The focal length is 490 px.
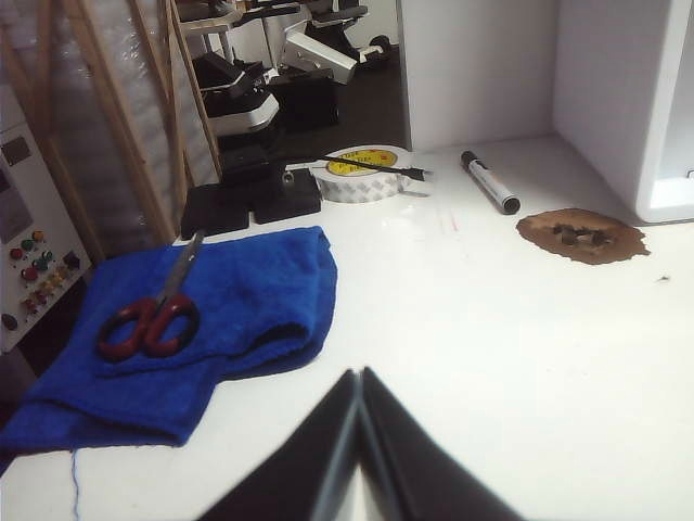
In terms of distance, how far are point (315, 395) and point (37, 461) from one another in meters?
0.185

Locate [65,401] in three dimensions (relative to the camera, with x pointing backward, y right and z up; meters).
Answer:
(-0.342, -0.201, -0.096)

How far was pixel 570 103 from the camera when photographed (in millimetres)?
589

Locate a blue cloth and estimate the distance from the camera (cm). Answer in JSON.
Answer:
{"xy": [218, 316], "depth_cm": 38.8}

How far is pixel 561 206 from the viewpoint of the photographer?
0.496 m

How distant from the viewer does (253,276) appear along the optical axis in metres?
0.411

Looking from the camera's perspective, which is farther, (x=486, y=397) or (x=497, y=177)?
(x=497, y=177)

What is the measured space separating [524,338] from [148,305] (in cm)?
29.5

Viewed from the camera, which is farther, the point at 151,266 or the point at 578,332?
the point at 151,266

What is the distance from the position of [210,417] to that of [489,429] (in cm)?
18.1

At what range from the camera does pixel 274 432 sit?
0.314m

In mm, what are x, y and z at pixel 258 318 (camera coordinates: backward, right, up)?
(-360, -72, -41)

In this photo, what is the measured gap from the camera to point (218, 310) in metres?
0.395

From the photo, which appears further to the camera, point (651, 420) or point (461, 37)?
point (461, 37)

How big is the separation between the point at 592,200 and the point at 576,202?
0.015m

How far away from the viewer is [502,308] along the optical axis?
0.377m

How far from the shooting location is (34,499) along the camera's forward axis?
0.975 feet

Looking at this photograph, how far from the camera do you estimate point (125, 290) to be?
45.3 centimetres
